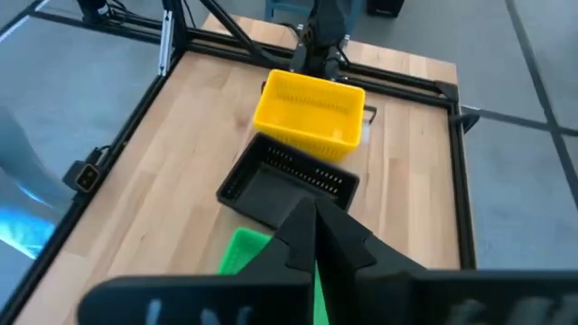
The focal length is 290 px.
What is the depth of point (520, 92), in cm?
208.2
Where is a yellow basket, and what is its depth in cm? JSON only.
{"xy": [310, 107], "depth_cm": 50.9}
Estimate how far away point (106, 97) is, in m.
1.75
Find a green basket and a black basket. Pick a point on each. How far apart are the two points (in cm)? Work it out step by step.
Green basket: at (249, 240), depth ~ 33.7 cm
Black basket: at (275, 176), depth ~ 44.9 cm
Difference across the image ~ 7.3 cm
Depth difference = 44.9 - 33.7 = 11.2 cm
Total distance = sqrt(difference across the image**2 + depth difference**2) = sqrt(7.3**2 + 11.2**2) = 13.4 cm
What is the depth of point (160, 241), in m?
0.53
